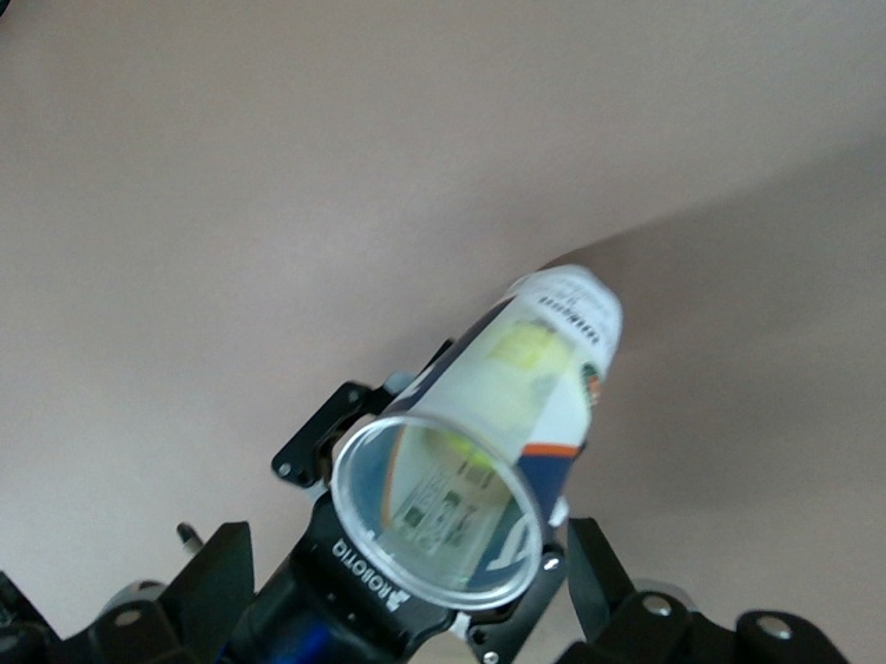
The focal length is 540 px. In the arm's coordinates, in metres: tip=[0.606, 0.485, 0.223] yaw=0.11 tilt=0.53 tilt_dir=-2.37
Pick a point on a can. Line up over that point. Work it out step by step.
Can: pixel (447, 484)
Where the gripper would land: (571, 293)
Offset right in the image ≈ -0.009 m
Offset up in the image ≈ -0.024 m
Image right, in the arm's axes = (cos(yaw), sin(yaw)) = (cos(0.11), sin(0.11)) = (0.994, 0.110)
Image up, in the arm's axes = (-sin(yaw), cos(yaw)) = (-0.110, 0.994)
Move = offset right × image right + offset up × image up = -0.009 × (0.994, 0.110) + (-0.024) × (-0.110, 0.994) = (-0.006, -0.025) m
Goal = tip + move = (0.606, 0.485) + (-0.006, -0.025) = (0.600, 0.460) m
Length of the move = √((-0.006)² + (-0.025)²) = 0.026 m
Lined up before the move (within 0.02 m)? 0.026 ≥ 0.02, so no
